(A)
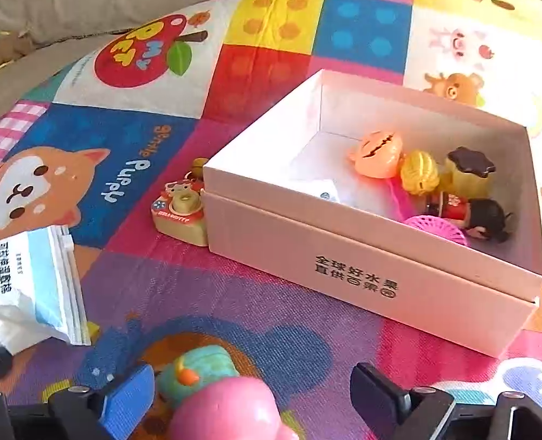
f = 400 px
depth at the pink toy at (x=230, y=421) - 152 millimeters
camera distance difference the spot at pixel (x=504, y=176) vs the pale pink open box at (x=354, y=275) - 87 millimeters
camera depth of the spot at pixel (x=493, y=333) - 198 millimeters
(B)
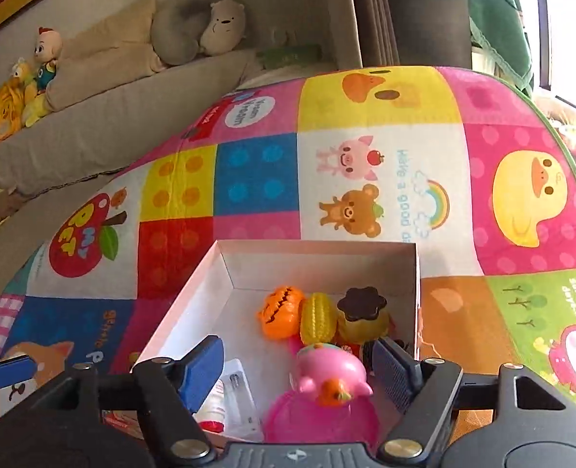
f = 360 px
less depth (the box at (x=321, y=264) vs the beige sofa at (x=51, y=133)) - The box
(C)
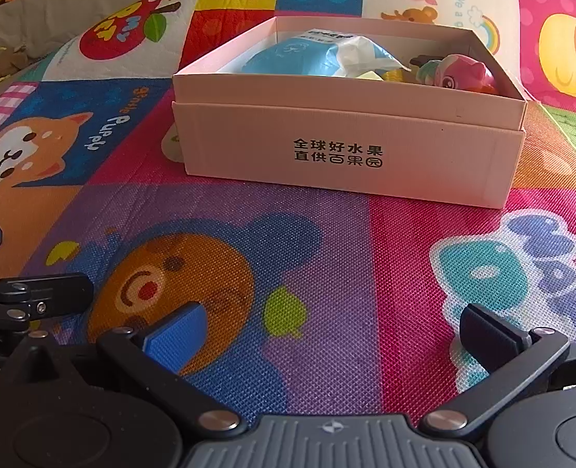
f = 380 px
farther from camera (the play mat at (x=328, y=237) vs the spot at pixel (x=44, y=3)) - The spot at pixel (x=44, y=3)
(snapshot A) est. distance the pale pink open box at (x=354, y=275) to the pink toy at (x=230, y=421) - 109 millimeters
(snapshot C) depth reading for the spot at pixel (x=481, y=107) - 169 millimeters
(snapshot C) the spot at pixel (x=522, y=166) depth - 235 millimeters
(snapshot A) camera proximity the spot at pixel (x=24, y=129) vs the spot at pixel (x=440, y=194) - The spot at pixel (x=440, y=194)
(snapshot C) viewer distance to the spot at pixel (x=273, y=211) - 217 millimeters
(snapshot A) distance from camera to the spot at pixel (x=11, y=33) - 1146 millimeters
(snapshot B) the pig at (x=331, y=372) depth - 208 millimeters
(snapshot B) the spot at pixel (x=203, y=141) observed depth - 460 millimeters
